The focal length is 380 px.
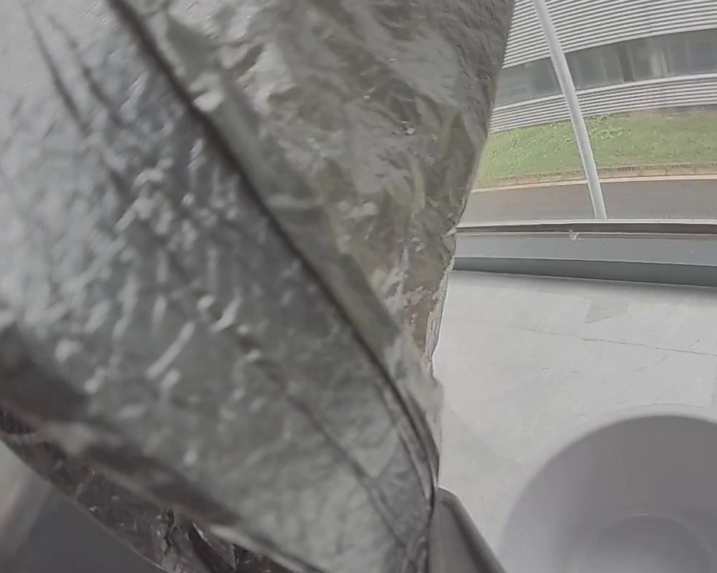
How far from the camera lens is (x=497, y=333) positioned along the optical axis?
0.626 m

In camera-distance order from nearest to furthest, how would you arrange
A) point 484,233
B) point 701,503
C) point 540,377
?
point 701,503 < point 540,377 < point 484,233

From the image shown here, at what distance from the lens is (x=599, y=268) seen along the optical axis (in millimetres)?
556

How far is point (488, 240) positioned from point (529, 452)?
16.98 inches

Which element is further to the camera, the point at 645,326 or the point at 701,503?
the point at 645,326

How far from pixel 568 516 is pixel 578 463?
7.7 cm

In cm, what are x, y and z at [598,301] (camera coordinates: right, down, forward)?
(38.9, 2.4, 54.4)

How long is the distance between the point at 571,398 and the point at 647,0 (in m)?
0.523

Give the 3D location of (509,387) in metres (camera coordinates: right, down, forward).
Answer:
(0.228, 0.155, 0.540)

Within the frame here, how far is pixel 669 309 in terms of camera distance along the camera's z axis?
455mm

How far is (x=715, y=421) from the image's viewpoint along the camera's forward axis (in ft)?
0.580

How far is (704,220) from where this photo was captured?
17.57 inches

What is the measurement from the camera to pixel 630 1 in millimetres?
305

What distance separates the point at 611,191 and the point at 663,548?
508 mm

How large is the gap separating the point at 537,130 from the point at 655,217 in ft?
0.811

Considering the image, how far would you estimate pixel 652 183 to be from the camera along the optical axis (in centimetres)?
46.6

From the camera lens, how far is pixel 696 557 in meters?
0.233

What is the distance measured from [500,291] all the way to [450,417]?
0.864ft

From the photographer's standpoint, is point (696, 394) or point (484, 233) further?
point (484, 233)

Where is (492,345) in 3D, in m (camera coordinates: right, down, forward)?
(0.226, 0.100, 0.616)

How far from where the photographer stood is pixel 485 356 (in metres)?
0.608

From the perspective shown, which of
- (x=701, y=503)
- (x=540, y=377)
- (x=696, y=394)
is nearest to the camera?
(x=701, y=503)

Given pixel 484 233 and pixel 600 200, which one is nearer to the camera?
pixel 600 200
